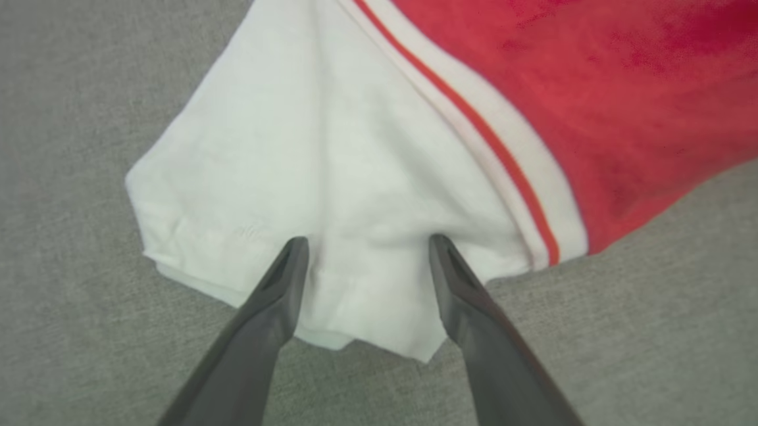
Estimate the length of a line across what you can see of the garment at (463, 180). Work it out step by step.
Actual span ≈ 19.3 cm
Opposite edges: (127, 180), (699, 180)
Span in pixels = 699 - 127 = 572 px
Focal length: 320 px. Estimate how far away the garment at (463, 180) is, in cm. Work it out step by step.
Depth = focal length * actual span / span in pixels = 320 * 19.3 / 572 = 10.8 cm
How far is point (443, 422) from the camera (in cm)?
10.1
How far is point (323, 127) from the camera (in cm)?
10.7
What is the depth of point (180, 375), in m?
0.102
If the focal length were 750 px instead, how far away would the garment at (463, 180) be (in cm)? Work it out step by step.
Depth = focal length * actual span / span in pixels = 750 * 19.3 / 572 = 25.3 cm
